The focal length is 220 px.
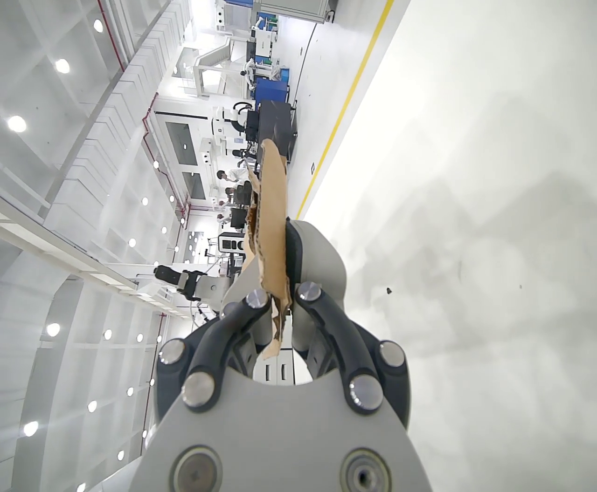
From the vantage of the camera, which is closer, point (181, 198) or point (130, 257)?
point (130, 257)

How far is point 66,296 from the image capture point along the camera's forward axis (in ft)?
12.751

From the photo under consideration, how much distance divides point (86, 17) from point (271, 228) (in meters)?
6.810

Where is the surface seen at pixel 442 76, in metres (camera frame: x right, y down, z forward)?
(0.142, -0.158, 0.204)

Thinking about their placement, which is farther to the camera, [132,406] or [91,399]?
[132,406]

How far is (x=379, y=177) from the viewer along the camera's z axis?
30.8 cm

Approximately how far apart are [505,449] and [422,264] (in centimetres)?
15.3

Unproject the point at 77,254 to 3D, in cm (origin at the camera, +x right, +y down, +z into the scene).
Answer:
(-380.4, 30.8, 357.6)

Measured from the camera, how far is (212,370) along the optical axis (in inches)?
2.43

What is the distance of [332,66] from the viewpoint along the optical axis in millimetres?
2023

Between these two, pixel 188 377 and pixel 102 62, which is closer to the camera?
pixel 188 377

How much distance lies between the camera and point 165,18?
5317 millimetres

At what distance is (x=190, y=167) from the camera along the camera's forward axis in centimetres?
686.5

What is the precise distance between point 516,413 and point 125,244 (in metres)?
6.623

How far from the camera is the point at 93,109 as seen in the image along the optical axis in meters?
4.342

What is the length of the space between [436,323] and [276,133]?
3295 mm

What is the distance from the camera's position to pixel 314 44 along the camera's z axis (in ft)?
8.691
